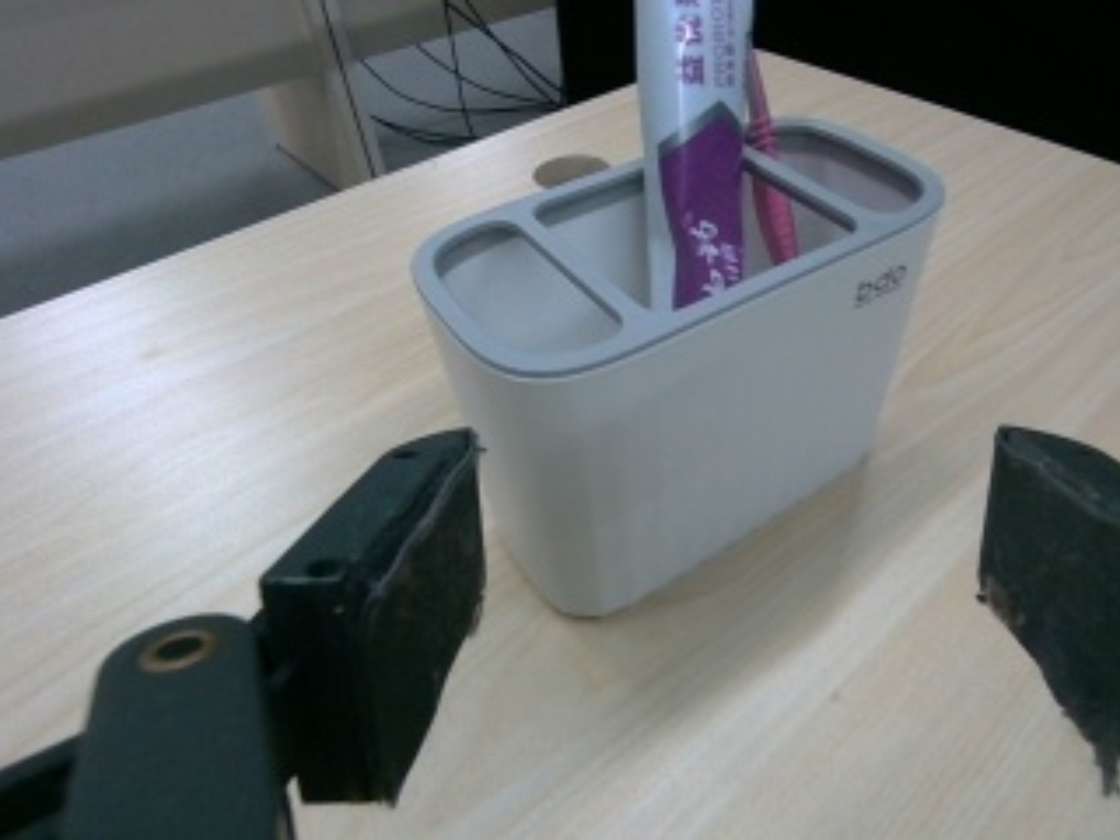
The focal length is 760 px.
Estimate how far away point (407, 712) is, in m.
0.075
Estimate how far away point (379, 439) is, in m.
0.311
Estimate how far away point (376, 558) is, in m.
0.071
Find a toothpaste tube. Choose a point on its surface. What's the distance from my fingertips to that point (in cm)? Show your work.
Where the fingertips would meet: at (740, 470), depth: about 11.4 cm
Toothpaste tube: at (705, 173), depth: about 22.3 cm
Forward = object depth - fingertip depth = 22.3 - 11.4 = 10.9 cm
Right of the fingertips: about -0.1 cm
Down from the fingertips: about -8.0 cm
Straight-line distance = sqrt(forward^2 + right^2 + down^2) = sqrt(10.9^2 + (-0.1)^2 + (-8.0)^2) = 13.5 cm
